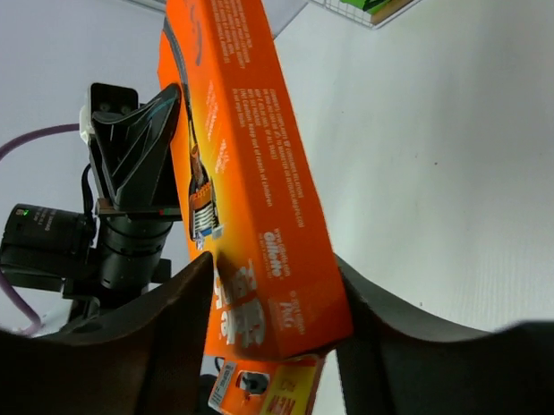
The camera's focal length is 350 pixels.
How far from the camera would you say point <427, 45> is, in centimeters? Approximately 37.7cm.
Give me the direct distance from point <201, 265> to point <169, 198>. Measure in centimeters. The distance is about 11.9cm.
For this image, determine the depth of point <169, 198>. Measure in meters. It's 0.238m away.
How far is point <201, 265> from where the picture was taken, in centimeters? Somewhere near 13.2cm.
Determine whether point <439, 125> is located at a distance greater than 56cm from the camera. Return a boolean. False
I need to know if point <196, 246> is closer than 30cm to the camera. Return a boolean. True
